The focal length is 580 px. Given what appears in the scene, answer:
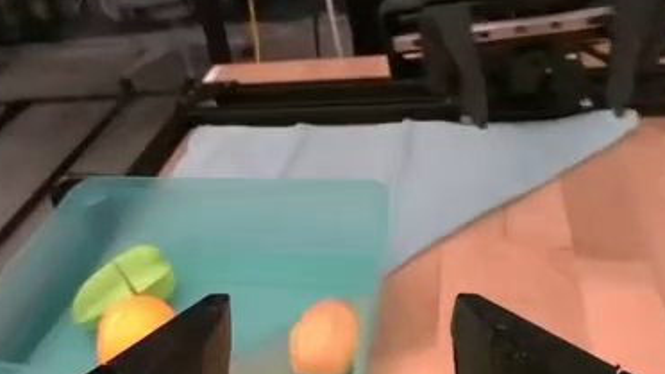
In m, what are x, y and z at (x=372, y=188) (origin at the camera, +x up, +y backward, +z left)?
(-0.002, -0.410, -0.027)

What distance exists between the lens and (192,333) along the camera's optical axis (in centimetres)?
8.4

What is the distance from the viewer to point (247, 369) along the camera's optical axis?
1.200 feet

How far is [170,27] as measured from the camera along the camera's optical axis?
10.218 ft

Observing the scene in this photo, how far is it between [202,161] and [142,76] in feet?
8.58

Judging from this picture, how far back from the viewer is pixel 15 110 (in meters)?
2.92

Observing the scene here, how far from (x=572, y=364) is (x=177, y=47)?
340.0 cm

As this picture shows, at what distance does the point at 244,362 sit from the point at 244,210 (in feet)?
0.40

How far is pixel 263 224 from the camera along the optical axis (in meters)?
0.45

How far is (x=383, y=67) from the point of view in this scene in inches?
28.05

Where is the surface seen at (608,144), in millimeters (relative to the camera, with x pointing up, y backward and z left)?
(36, -523, -239)

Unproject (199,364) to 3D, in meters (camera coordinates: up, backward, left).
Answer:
(-0.025, -0.078, 0.019)

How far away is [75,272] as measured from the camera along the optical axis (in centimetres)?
43.9

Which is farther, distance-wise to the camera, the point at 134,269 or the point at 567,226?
the point at 567,226

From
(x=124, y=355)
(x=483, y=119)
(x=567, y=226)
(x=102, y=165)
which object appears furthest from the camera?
(x=102, y=165)

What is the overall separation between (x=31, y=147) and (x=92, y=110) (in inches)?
14.28

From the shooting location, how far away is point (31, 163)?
2411mm

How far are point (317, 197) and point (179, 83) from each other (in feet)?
8.51

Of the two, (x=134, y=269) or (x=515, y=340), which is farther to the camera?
(x=134, y=269)

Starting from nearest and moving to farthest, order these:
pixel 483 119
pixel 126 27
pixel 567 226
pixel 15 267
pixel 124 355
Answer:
pixel 124 355
pixel 483 119
pixel 15 267
pixel 567 226
pixel 126 27

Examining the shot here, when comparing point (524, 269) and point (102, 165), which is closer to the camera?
point (524, 269)

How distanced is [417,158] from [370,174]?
4.5cm

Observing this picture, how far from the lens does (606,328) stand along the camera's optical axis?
365mm
